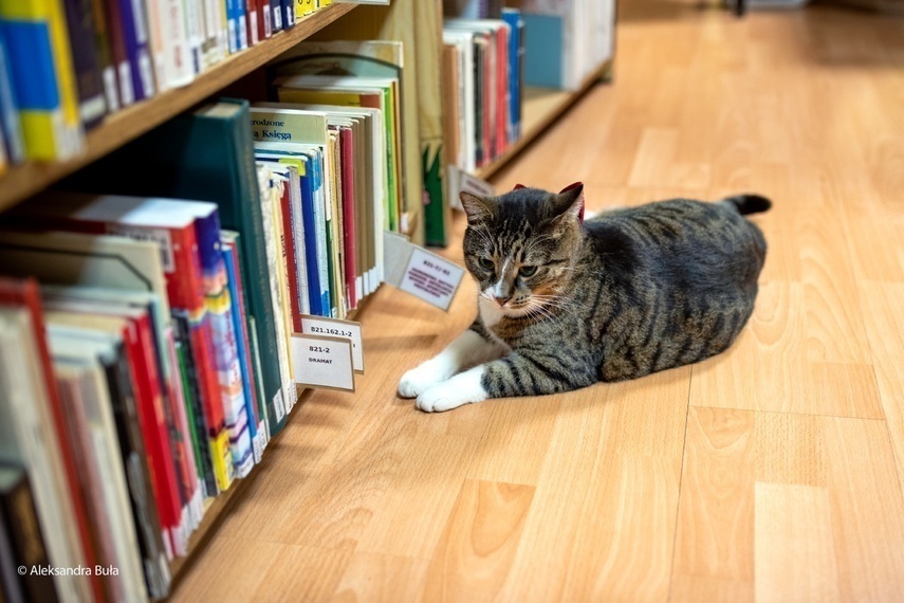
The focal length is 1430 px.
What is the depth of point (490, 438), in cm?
140.3
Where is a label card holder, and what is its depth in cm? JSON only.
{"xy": [421, 271], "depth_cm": 159.8}
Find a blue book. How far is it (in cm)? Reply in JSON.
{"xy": [241, 342], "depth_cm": 123.0}
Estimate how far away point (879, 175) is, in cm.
205.9
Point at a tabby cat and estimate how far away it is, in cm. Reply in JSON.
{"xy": [592, 294], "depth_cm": 145.9}
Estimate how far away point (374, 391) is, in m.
1.494
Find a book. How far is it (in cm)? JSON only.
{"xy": [218, 179], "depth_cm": 119.6}
